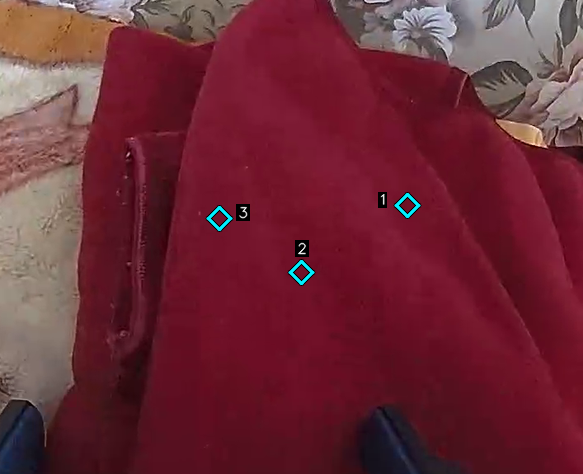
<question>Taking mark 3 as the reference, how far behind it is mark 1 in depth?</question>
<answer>Around 2.6 cm</answer>
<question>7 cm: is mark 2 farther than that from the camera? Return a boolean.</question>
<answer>True</answer>
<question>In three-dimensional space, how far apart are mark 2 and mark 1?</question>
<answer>Around 4.3 cm</answer>
